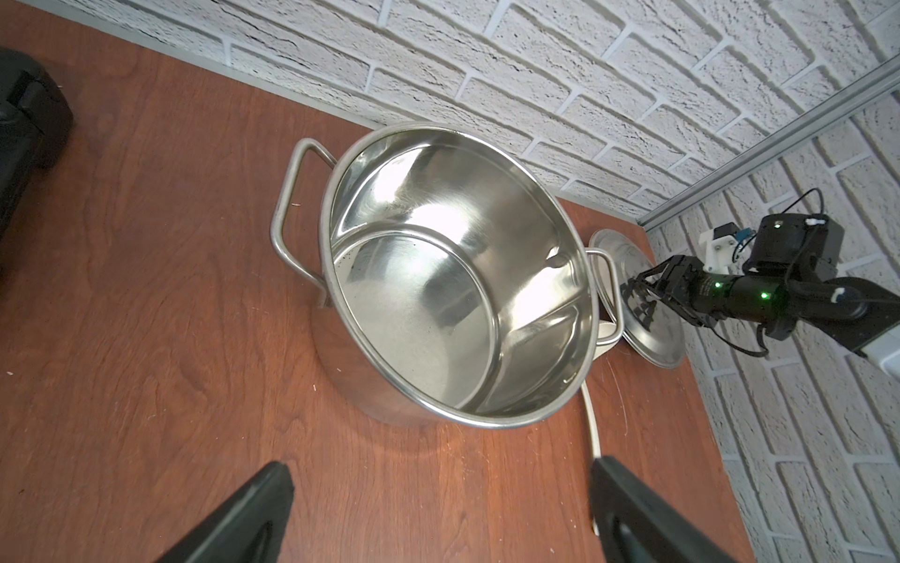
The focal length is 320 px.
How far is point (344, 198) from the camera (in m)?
0.267
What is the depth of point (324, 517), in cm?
28.7
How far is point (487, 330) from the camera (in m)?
0.432
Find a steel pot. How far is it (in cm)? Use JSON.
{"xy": [454, 315], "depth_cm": 41.8}
